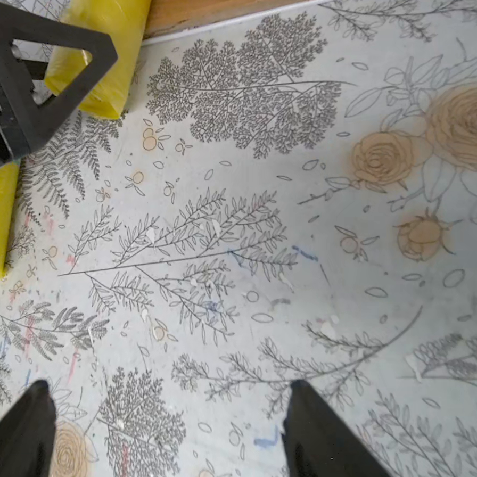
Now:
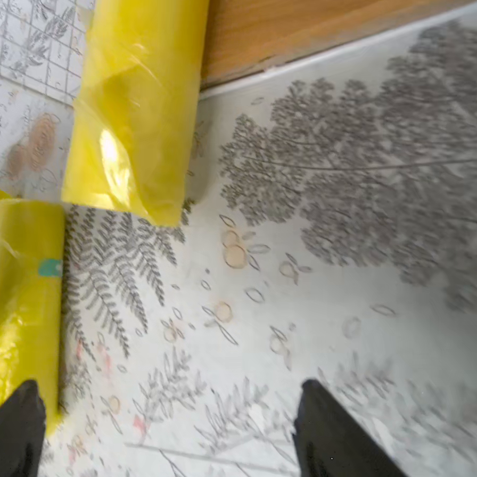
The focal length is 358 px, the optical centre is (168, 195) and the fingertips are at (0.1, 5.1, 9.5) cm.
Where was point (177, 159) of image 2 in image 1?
[123, 77]
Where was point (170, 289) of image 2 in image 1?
[104, 168]
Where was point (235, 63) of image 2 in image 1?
[164, 22]
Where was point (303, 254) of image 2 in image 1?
[189, 138]
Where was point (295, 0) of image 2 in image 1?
out of view
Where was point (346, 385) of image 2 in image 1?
[202, 206]
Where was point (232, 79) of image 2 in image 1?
[162, 33]
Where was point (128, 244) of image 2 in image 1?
[76, 142]
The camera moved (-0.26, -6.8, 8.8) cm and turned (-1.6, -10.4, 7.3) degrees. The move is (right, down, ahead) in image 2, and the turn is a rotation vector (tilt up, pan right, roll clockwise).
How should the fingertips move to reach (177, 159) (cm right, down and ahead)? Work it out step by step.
In image 1: (123, 77)
Lens distortion: small, but non-square pixels can throw off triangulation
Depth ≈ 15.0 cm
Right of the camera = (x - centre x) · depth / focal length = (177 - 168) · 15.0 / 358 = 0.4 cm
Down from the camera = (y - centre y) · depth / focal length = (159 - 195) · 15.0 / 358 = -1.5 cm
From the fingertips = (right, down, depth) - fingertips = (0.4, -1.5, 15.0) - (0.1, 5.1, 9.5) = (0.3, -6.6, 5.5) cm
Between the fingers? no
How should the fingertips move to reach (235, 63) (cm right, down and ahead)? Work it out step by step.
In image 1: (164, 22)
Lens distortion: small, but non-square pixels can throw off triangulation
Depth ≈ 16.2 cm
Right of the camera ≈ 3.0 cm
Down from the camera ≈ -5.6 cm
From the fingertips = (right, down, depth) - fingertips = (3.0, -5.6, 16.2) - (0.1, 5.1, 9.5) = (2.9, -10.7, 6.7) cm
Between the fingers? no
